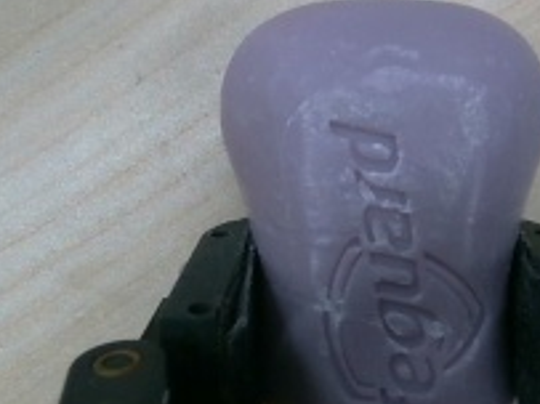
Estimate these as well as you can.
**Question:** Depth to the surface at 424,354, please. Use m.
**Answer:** 0.073 metres or so.

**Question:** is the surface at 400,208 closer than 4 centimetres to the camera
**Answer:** No

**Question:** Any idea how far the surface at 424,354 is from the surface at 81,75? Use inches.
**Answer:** Just about 3.5 inches.

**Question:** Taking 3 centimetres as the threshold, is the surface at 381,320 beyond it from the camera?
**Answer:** Yes

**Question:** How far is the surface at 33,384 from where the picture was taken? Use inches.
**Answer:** 4.8 inches, roughly.

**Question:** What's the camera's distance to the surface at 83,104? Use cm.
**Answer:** About 12.2 centimetres from the camera.

